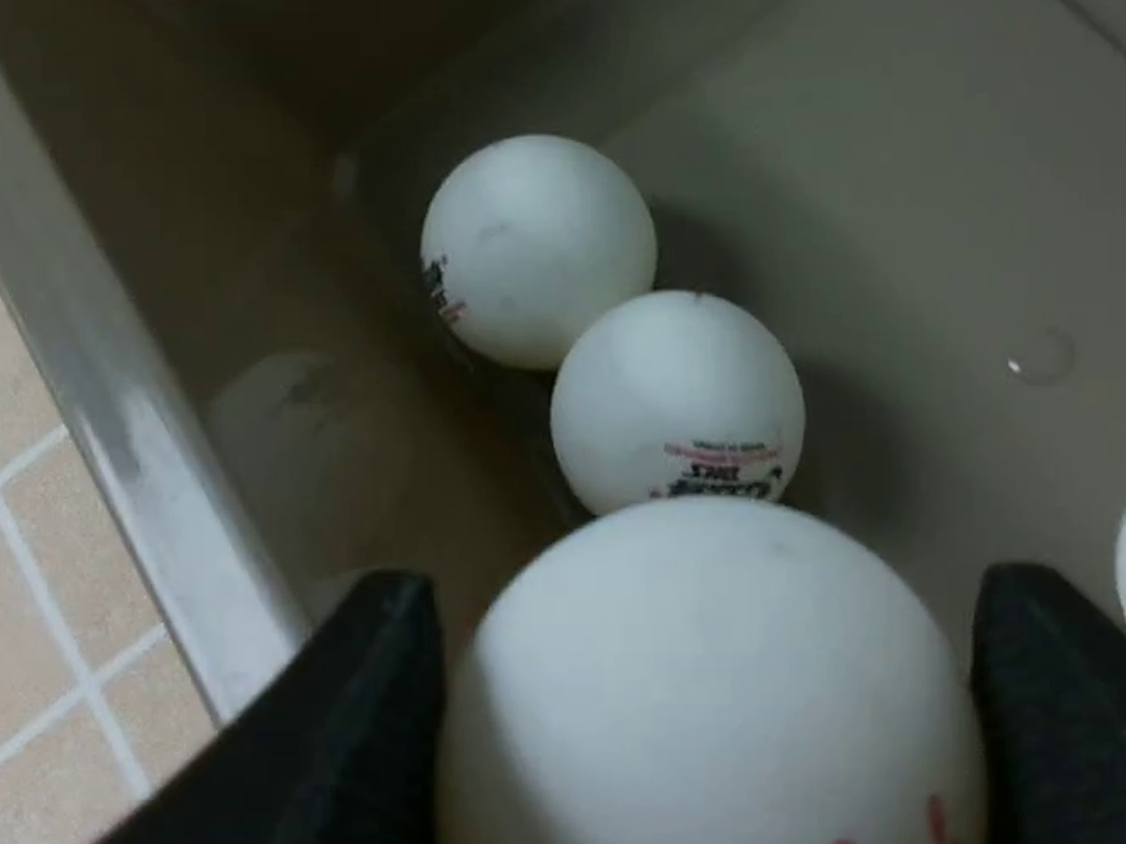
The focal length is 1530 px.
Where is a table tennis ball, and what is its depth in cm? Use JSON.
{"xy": [709, 699], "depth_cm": 9.6}
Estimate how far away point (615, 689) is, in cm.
9.7
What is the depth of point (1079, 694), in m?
0.09
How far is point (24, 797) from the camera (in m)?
0.26
